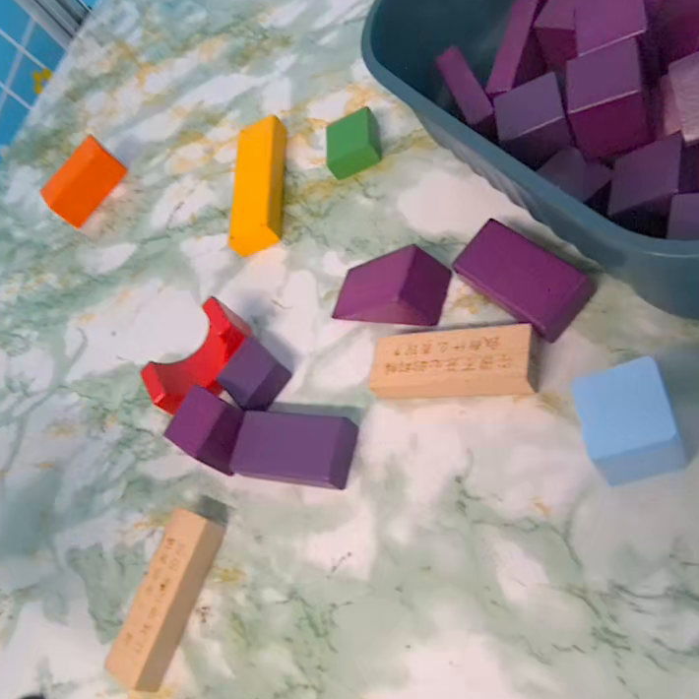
- how long the purple cube at column 516, row 273 in real life
Round it.
- 6 centimeters
- How wide should I open the fingers to get around the purple cube at column 516, row 273? Round it.
- 3 centimeters
- need distance the tan bar at column 181, row 559 to the purple cube at column 516, row 273
Round it.
- 19 centimeters
